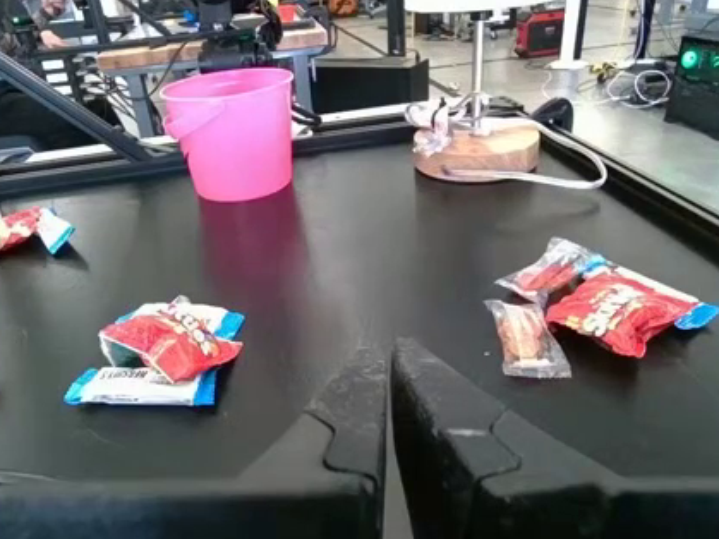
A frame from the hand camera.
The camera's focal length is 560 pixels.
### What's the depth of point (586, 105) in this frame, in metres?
Maybe 3.709 m.

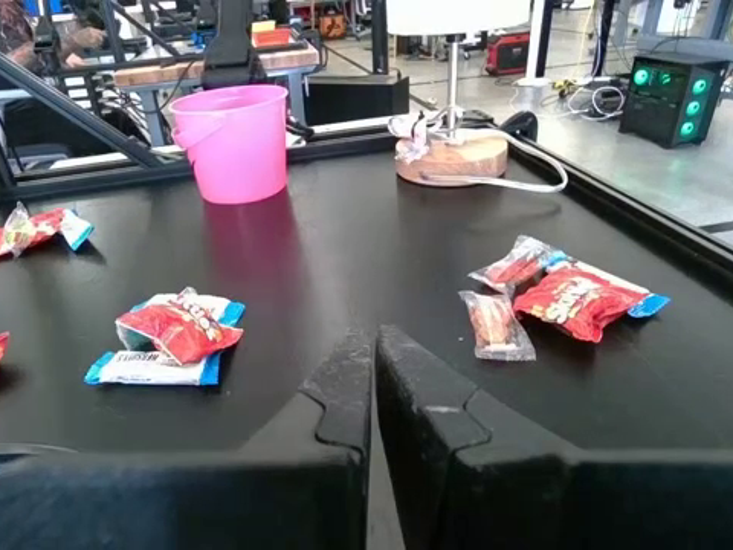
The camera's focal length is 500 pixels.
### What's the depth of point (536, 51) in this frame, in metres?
Maybe 3.942 m.

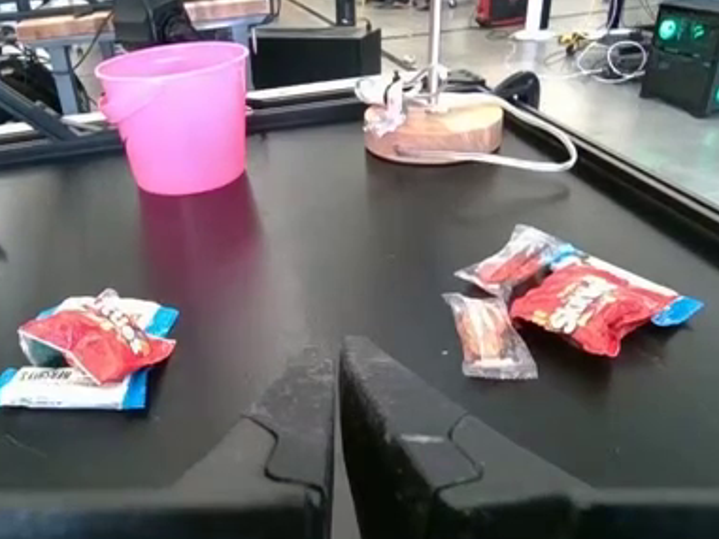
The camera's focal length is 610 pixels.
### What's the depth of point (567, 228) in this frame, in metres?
Maybe 0.486 m.

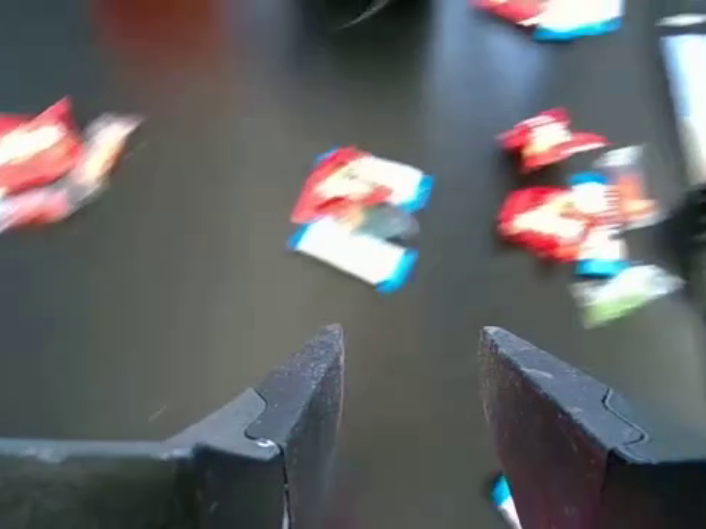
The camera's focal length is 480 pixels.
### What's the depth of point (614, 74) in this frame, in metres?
Maybe 0.468 m.

